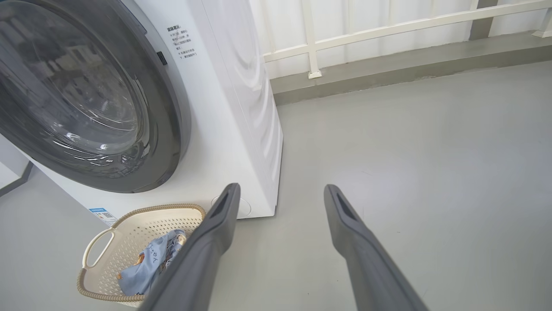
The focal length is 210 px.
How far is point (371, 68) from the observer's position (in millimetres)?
1088

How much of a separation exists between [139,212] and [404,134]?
0.86 metres

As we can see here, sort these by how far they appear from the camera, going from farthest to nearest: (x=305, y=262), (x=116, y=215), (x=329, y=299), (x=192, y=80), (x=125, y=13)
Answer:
(x=116, y=215), (x=305, y=262), (x=329, y=299), (x=192, y=80), (x=125, y=13)

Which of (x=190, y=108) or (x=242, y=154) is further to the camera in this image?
(x=242, y=154)

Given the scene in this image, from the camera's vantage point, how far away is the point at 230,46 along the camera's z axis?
41.9 cm

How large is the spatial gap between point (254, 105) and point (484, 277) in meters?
0.58

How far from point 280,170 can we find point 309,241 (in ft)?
0.94

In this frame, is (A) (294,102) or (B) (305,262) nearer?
(B) (305,262)

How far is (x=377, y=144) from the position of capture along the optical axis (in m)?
0.73

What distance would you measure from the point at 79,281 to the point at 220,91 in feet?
1.64

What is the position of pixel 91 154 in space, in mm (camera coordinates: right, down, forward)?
(-411, 0, 468)

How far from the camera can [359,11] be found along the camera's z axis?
3.300 feet

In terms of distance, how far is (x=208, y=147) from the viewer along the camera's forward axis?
442 millimetres

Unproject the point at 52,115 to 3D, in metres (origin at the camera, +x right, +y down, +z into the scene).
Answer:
(-0.482, -0.086, 0.445)

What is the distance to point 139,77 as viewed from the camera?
32.7 centimetres

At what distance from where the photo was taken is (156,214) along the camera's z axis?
57.1cm

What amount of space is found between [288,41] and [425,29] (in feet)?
2.28

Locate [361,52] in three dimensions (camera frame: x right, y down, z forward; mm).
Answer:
(474, -567, 1176)

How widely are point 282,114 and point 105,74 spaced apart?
0.78 meters

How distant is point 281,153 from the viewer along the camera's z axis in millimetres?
801

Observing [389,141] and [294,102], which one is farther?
[294,102]

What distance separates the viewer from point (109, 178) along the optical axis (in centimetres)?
47.8

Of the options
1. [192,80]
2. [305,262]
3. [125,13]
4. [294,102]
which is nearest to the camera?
[125,13]
